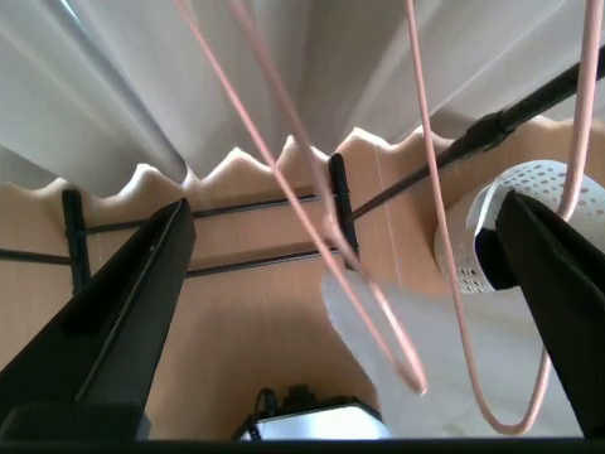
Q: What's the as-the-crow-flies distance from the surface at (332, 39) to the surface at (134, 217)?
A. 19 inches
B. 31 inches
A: B. 31 inches
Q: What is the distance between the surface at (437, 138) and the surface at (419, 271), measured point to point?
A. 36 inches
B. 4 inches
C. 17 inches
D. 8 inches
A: C. 17 inches
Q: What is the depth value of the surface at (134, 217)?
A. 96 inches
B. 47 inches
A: B. 47 inches
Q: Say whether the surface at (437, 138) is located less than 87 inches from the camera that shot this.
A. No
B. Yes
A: B. Yes
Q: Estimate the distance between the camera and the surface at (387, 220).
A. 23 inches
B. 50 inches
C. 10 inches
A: B. 50 inches
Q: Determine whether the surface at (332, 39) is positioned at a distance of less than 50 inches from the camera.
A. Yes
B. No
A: A. Yes
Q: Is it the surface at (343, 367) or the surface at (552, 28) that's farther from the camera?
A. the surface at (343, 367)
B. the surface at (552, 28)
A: A. the surface at (343, 367)
